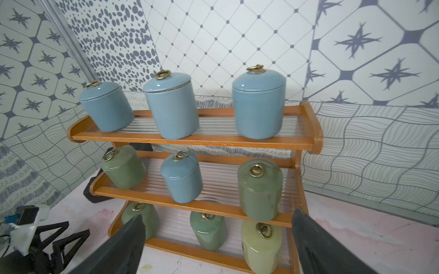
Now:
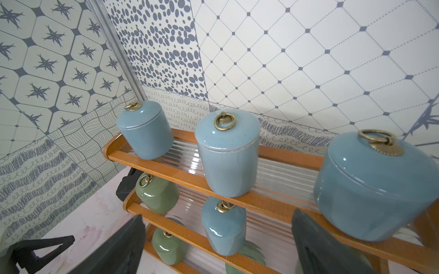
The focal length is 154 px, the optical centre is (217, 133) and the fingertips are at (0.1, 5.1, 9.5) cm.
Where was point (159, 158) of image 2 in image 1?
[121, 130]
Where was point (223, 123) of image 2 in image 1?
[162, 75]
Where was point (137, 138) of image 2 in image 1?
[98, 110]
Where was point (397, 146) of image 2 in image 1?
[262, 69]
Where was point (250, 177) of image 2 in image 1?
[190, 119]
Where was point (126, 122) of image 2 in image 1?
[87, 95]
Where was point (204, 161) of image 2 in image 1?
[153, 109]
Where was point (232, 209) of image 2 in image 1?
[186, 158]
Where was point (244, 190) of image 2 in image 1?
[188, 132]
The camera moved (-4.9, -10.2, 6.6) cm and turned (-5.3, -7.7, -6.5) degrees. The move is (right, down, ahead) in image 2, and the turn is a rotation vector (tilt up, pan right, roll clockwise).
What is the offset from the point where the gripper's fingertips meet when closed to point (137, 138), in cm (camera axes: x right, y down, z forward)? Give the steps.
Match in image 1: (98, 110)
Lens distortion: small
Corrected for the turn = (98, 110) rotated by (5.3, 7.7, 6.5) degrees = (130, 86)
Disparity in y = 86 - 138 = -52 px
Pixels from centre = 86 - 133 = -47 px
Depth = (focal length · move down - pixels from centre · move ahead) / disparity = (154 · (-10.2) - (-47) · 6.6) / (-52) = (-1570.8 - (-310.2)) / (-52) = -1260.6 / (-52) = 24.2 cm
Right of the camera ≈ -12.6 cm
Down from the camera ≈ 0.6 cm
From the fingertips = (right, down, depth) - fingertips = (-12.6, 0.6, 24.2) - (0.1, 5.1, 9.5) = (-12.7, -4.5, 14.7) cm
Between the fingers? no
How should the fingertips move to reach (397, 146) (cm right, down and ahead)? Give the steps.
Match in image 1: (262, 69)
Lens distortion: small
Corrected for the turn = (262, 69) rotated by (5.3, 7.7, 6.5) degrees = (297, 55)
Disparity in x = 297 - 397 = -100 px
Pixels from centre = 297 - 217 = 80 px
Depth = (focal length · move right - pixels from centre · move ahead) / disparity = (154 · (-4.9) - 80 · 6.6) / (-100) = (-754.6 - 528) / (-100) = -1282.6 / (-100) = 12.8 cm
Right of the camera ≈ 15.1 cm
Down from the camera ≈ 1.0 cm
From the fingertips = (right, down, depth) - fingertips = (15.1, 1.0, 12.8) - (0.1, 5.1, 9.5) = (15.0, -4.1, 3.3) cm
Between the fingers? no
